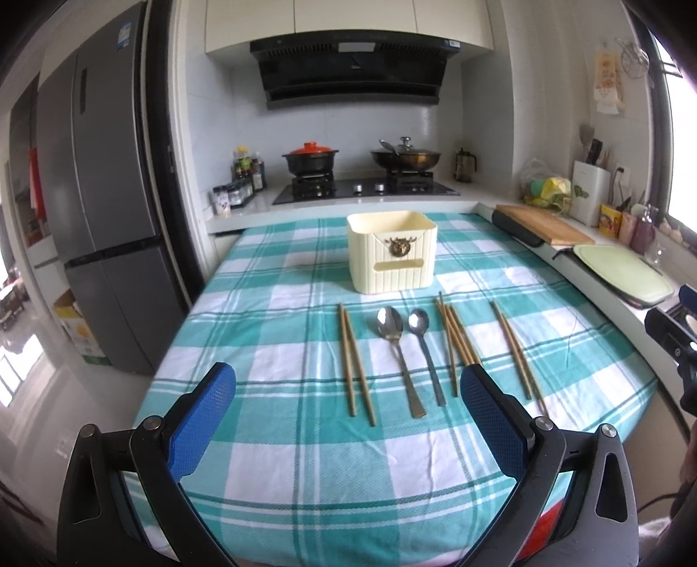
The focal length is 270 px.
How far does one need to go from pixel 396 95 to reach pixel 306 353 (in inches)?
51.92

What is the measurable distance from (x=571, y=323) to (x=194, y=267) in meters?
1.145

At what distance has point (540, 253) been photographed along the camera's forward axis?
59.3 cm

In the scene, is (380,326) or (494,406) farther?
(380,326)

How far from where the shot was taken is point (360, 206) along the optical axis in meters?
0.901

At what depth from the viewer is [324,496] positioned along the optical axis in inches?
8.23

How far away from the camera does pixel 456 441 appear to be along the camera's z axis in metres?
0.251

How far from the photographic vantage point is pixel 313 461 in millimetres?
246

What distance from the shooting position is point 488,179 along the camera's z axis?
112.5 centimetres

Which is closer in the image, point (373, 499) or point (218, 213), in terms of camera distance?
point (373, 499)

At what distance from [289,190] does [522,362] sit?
114.8 centimetres

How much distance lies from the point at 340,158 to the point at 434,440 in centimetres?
139.4

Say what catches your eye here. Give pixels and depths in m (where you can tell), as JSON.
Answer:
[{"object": "stove", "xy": [364, 189], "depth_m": 1.091}, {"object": "wok", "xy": [405, 158], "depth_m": 0.987}, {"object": "fridge", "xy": [105, 210]}, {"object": "red-lidded pot", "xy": [310, 158], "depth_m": 1.017}, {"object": "teal checked tablecloth", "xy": [279, 449], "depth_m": 0.259}, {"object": "cream utensil holder", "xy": [392, 251], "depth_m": 0.476}]

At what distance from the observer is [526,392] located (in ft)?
0.949

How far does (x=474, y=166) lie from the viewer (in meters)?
1.227

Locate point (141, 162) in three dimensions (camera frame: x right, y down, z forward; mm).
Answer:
(-729, -449, 670)

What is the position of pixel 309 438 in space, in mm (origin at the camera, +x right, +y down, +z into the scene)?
(-43, 171, 274)

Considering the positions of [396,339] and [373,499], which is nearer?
[373,499]
